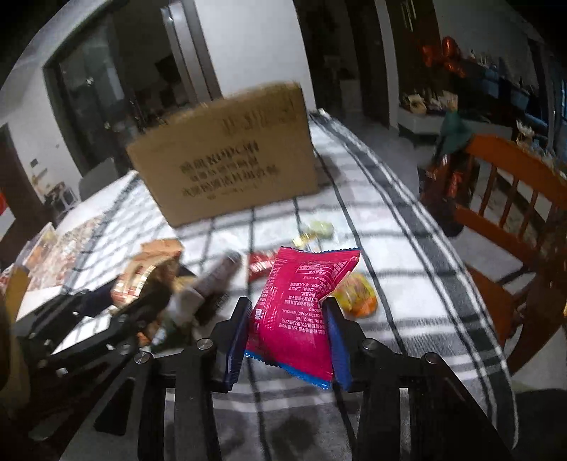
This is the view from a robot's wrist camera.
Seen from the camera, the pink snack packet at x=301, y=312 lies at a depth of 10.3 centimetres.
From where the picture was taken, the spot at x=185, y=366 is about 6.3 centimetres away.
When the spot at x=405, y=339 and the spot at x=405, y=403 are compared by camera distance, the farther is the spot at x=405, y=339.
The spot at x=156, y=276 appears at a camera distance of 12.9 centimetres.
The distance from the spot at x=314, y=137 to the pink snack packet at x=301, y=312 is 46.3 centimetres.
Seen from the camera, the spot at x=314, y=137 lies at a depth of 46.5 centimetres.
